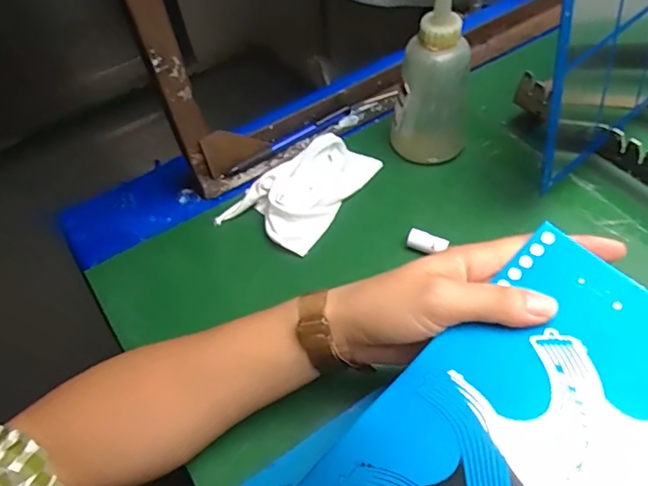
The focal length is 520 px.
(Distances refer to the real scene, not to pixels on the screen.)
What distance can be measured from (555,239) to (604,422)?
0.304ft

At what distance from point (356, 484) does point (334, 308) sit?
0.090m

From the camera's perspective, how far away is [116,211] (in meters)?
0.450

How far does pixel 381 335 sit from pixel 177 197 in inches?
10.29

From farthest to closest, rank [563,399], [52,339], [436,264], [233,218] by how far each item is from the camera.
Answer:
[52,339], [233,218], [436,264], [563,399]

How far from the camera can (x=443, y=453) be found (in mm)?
234

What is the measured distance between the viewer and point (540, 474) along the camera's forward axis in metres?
0.220

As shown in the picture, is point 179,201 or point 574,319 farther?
point 179,201

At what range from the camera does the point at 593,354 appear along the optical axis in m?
0.242

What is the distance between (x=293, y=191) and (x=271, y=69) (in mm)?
1740

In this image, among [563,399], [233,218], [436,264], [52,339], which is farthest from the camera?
[52,339]

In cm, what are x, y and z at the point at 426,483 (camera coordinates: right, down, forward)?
(4.6, 10.7, 23.1)

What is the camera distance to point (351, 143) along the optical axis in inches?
18.83

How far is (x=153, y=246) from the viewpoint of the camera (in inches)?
16.90

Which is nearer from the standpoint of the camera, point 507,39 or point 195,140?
point 195,140

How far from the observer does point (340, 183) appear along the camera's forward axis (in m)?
0.443

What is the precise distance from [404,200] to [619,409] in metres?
0.251

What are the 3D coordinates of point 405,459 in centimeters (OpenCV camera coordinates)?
(3.8, 9.9, 23.8)

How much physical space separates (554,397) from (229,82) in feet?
6.312

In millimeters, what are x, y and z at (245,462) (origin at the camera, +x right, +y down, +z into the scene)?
(-50, 139, 329)

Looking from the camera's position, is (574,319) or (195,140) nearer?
(574,319)

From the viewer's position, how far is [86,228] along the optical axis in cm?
43.0

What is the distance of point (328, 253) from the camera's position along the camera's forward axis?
1.370ft
